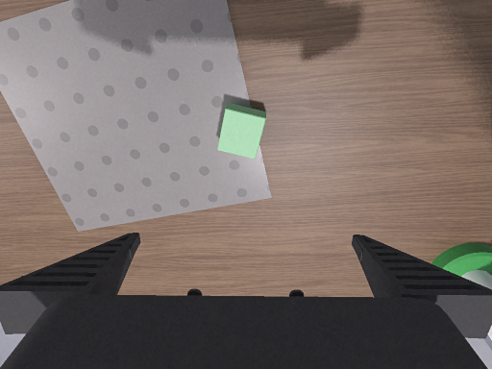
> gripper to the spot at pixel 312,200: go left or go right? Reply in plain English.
Measured against the claw, the spot at pixel 312,200 lies right.
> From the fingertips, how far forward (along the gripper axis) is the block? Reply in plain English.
The axial distance from the jaws to the block is 17.1cm.
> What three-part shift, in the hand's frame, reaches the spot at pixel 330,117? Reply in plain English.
The end effector reaches the spot at pixel 330,117 with its fingertips after moving 8.7cm to the right, 2.3cm up and 19.4cm forward.
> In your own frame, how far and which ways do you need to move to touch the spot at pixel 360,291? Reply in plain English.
Getting the fingertips onto the spot at pixel 360,291 requires moving 15.6cm to the right, 21.6cm down and 20.1cm forward.
